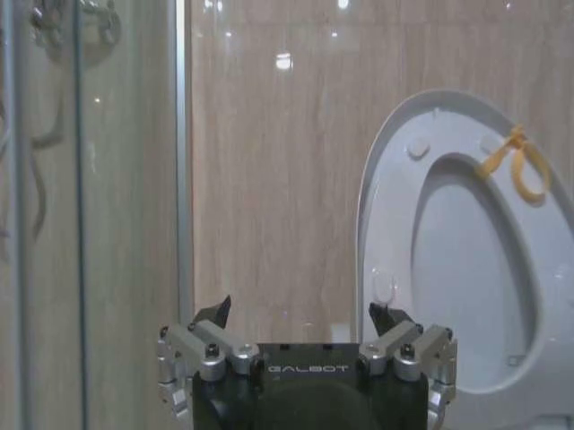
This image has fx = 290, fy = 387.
**Question:** I want the one farther from the camera, point (x=343, y=124) or point (x=424, y=254).
**Answer:** point (x=343, y=124)

**Question:** How far away does point (x=411, y=64) sit from the point where this was shot?
**Answer:** 0.776 m

**Question:** what is distance of point (x=308, y=70) to the camera
**Answer:** 0.785 m

**Question:** Going by depth from the camera, is point (x=527, y=287) the nearer one relative to point (x=334, y=219)?
**Answer:** yes

**Question:** does the camera sit more than 1 m from point (x=359, y=178)
**Answer:** no

